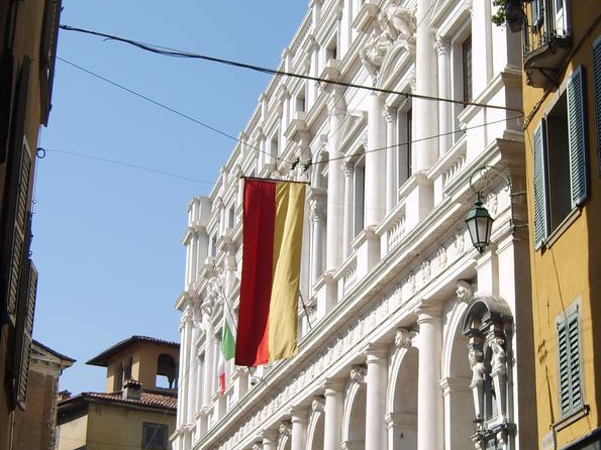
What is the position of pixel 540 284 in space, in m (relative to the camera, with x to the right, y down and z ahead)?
(3.14, 0.77, 15.81)

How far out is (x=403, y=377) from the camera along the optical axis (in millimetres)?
24266

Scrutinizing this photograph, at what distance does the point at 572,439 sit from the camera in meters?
14.2

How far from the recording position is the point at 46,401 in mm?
38743

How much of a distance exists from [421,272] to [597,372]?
9.74 metres

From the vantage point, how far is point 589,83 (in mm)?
14587

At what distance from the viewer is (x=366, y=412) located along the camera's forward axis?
85.7 feet

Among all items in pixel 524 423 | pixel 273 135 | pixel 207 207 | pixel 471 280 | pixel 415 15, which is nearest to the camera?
pixel 524 423

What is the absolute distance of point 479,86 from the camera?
2189 centimetres

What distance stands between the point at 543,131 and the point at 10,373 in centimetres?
750

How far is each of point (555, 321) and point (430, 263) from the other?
778cm

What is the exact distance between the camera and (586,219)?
46.9 ft

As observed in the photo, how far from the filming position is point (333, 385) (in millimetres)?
27877

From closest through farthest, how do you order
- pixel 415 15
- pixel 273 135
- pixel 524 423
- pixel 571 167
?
pixel 571 167 < pixel 524 423 < pixel 415 15 < pixel 273 135

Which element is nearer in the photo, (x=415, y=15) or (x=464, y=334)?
(x=464, y=334)

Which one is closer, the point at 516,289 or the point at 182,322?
the point at 516,289

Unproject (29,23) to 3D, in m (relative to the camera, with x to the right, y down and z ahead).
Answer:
(-2.61, -1.94, 11.96)

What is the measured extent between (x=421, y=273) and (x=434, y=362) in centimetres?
193

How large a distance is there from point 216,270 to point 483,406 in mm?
25931

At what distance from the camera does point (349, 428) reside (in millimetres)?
26858

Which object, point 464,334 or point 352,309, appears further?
point 352,309

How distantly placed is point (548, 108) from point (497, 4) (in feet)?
6.21

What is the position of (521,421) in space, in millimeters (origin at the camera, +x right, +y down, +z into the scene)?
(3328, 2953, 18112)
